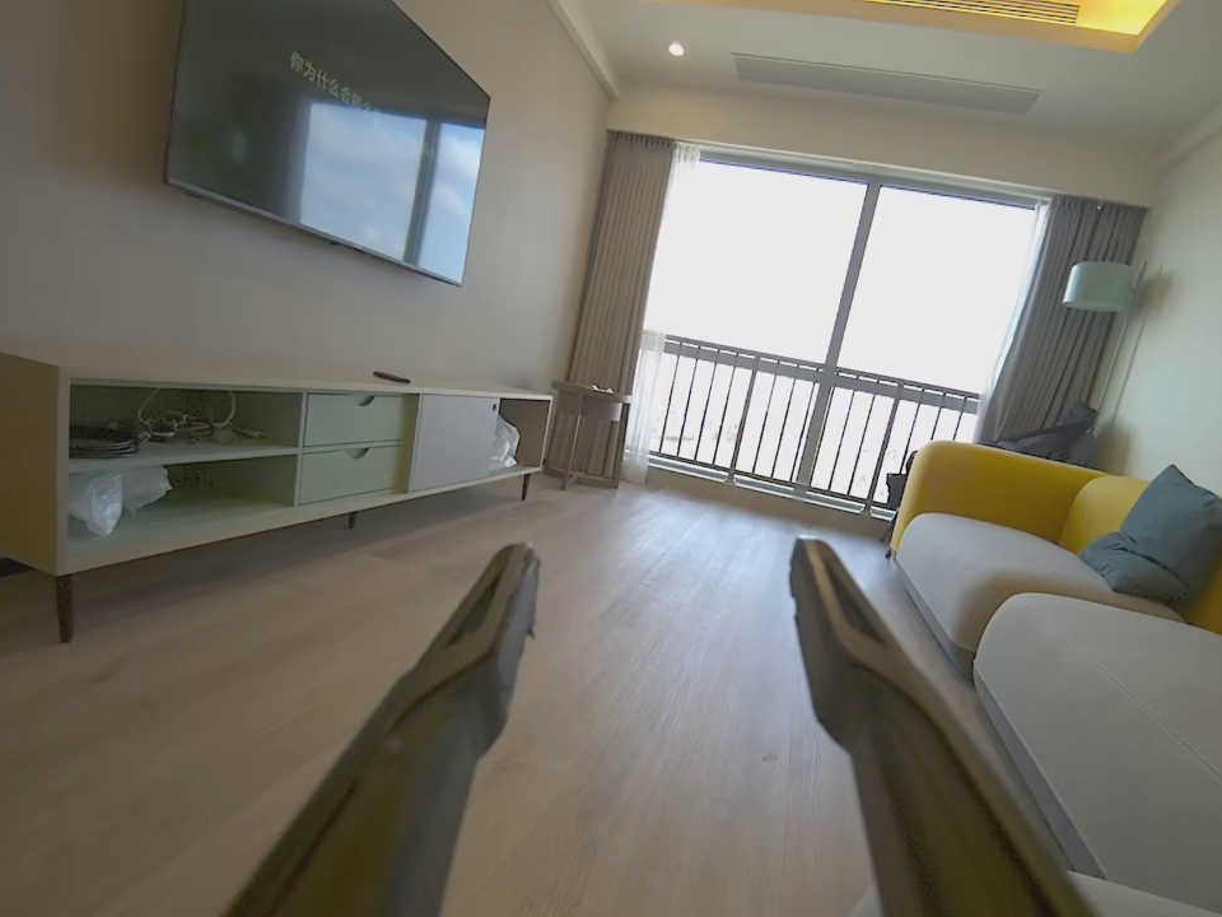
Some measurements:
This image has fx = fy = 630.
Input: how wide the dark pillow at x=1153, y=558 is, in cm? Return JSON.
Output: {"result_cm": 26}
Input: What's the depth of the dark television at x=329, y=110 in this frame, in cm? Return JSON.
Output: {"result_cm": 161}
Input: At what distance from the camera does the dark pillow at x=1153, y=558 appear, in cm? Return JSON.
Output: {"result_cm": 155}
